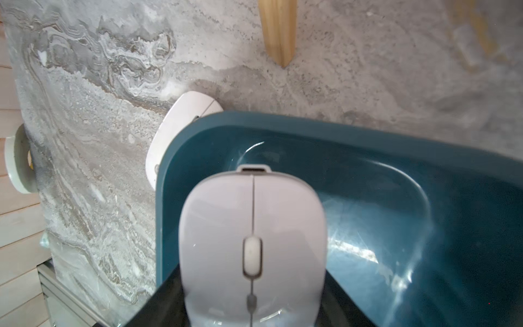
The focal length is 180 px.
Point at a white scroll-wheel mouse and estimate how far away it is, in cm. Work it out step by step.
Position in the image: (253, 239)
Opposite edges: (179, 246), (326, 246)
Span in the image = 326 − 179 = 147 px
Real span ≈ 5.2 cm
Distance = focal length × real span ÷ span in the image = 180 × 5.2 ÷ 147 = 6.4 cm
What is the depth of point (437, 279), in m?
0.103
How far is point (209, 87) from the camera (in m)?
0.145
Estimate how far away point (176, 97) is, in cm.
16.1
